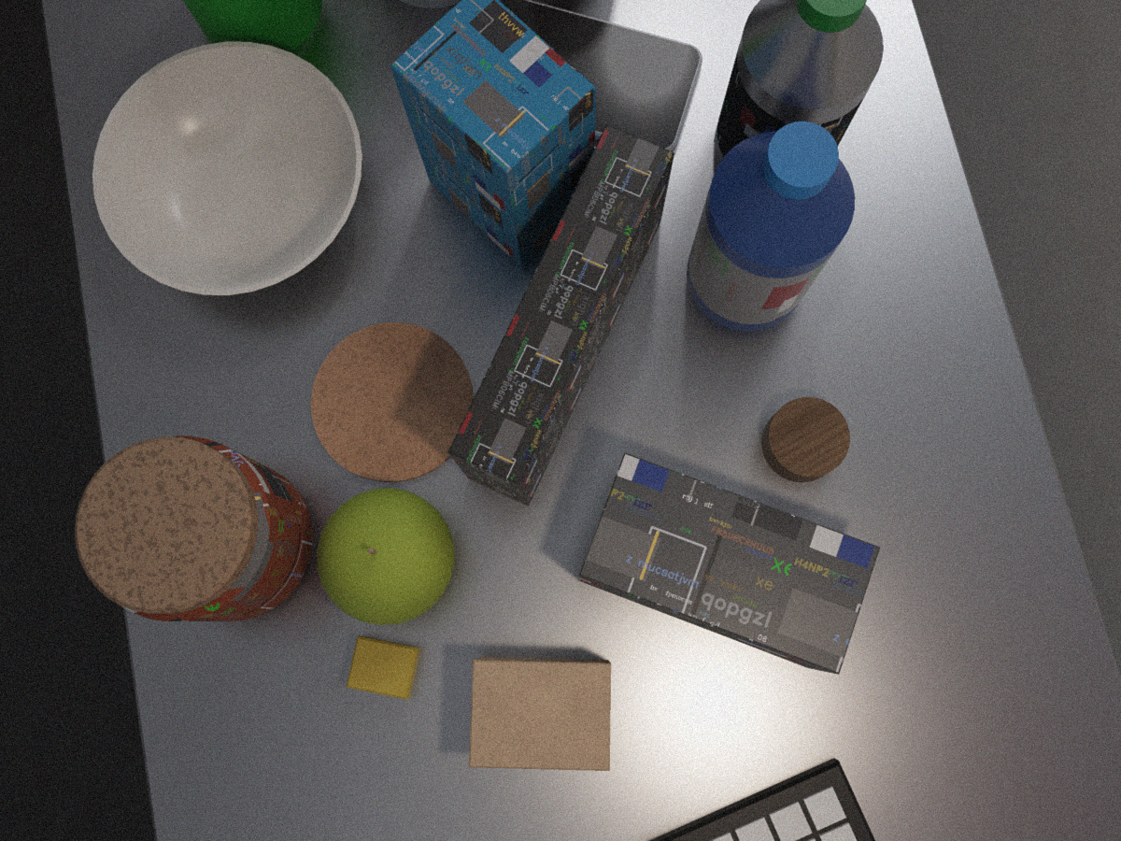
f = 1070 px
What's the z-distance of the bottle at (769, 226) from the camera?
About 48 centimeters.
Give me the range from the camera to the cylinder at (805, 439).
About 57 centimeters.
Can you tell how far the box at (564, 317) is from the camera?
About 51 centimeters.
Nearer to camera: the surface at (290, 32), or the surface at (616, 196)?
The surface at (616, 196).
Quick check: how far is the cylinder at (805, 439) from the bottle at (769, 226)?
About 14 centimeters.
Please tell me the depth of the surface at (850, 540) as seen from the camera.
About 51 centimeters.
